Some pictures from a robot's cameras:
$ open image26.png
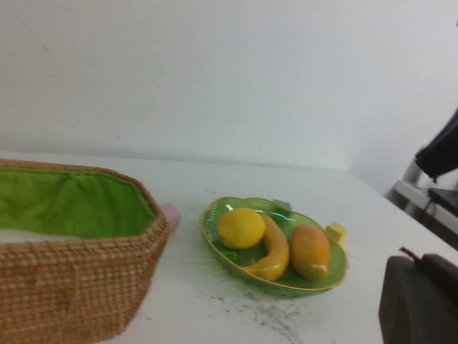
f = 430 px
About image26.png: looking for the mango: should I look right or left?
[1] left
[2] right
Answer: 2
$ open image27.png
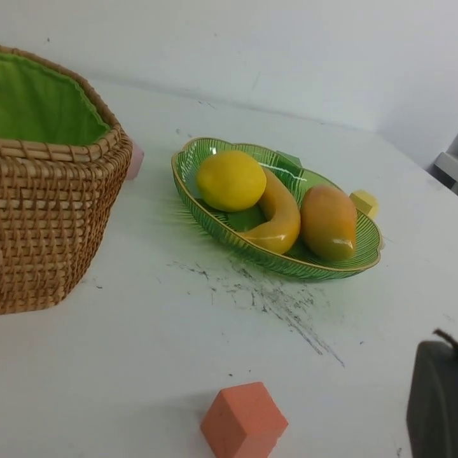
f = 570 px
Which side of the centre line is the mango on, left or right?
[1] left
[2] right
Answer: 2
